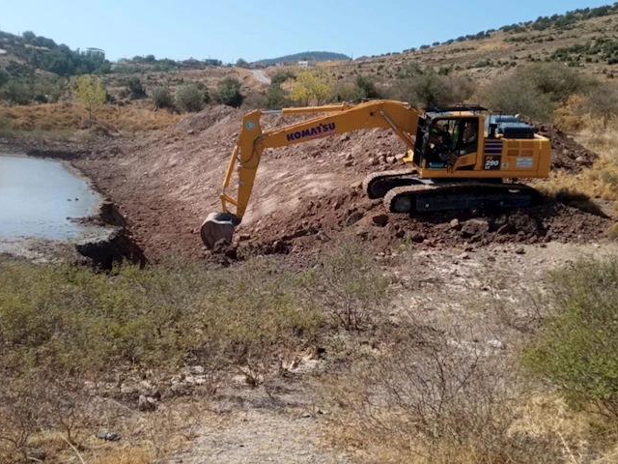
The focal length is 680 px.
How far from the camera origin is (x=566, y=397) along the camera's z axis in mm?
5405

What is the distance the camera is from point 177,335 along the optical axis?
7.61 m

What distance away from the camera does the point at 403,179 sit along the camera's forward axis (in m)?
15.1

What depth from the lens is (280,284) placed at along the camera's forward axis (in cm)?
994

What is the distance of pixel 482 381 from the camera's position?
6.01 m

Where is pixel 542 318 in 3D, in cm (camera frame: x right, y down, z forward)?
(296, 110, 867)

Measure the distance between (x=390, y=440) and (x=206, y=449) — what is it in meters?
1.51

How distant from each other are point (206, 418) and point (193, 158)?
74.6 ft

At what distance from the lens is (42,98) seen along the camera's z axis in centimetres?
5728

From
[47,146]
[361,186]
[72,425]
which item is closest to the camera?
[72,425]

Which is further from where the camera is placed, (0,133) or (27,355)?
(0,133)

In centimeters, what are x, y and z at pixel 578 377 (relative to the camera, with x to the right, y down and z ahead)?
(207, 111, 523)

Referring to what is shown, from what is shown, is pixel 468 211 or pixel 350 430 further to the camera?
pixel 468 211

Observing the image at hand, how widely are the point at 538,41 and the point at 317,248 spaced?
58434mm

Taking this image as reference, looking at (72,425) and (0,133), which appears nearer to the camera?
(72,425)

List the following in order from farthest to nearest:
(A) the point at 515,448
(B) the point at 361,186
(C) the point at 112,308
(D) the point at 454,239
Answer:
1. (B) the point at 361,186
2. (D) the point at 454,239
3. (C) the point at 112,308
4. (A) the point at 515,448

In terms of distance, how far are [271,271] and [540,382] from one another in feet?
20.9

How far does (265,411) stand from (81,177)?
23.7 metres

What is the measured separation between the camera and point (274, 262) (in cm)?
1263

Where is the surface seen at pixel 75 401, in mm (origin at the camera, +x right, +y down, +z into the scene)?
(-2085, 1515, 6041)

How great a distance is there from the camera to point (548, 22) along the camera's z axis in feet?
258

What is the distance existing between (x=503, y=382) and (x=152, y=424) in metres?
3.36

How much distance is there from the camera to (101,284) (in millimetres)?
9133
